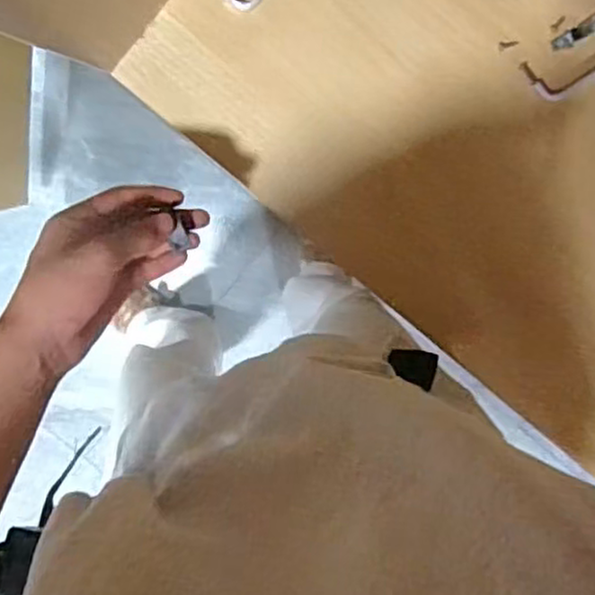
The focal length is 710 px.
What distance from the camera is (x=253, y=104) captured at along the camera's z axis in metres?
0.555

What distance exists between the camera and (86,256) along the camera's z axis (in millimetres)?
415

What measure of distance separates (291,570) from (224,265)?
1.020 metres

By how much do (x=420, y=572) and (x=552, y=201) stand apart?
379mm

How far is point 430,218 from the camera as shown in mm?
577

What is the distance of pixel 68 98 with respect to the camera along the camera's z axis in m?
1.245

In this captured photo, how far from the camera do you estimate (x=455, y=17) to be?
1.766 ft

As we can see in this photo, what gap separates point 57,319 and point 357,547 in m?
0.220

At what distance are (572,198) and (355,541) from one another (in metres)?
0.372

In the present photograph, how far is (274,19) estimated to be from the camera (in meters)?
0.536

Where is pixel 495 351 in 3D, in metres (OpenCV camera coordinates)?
(0.164, 0.043, 0.592)

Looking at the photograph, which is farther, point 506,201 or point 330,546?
point 506,201

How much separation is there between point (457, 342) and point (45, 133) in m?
0.941

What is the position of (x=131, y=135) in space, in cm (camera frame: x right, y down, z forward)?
(-29.8, -29.6, 127.1)

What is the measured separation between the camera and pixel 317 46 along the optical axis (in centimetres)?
54.1

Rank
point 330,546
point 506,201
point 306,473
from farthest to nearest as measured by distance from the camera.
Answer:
point 506,201 > point 306,473 > point 330,546

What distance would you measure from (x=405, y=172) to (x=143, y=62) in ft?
0.738

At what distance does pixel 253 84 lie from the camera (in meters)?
0.551

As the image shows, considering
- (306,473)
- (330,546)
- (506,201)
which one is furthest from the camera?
(506,201)

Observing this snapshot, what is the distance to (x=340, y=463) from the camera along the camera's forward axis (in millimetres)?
361

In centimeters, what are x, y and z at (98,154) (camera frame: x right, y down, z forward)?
(-35.8, -26.3, 127.8)

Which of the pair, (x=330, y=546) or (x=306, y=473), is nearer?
(x=330, y=546)
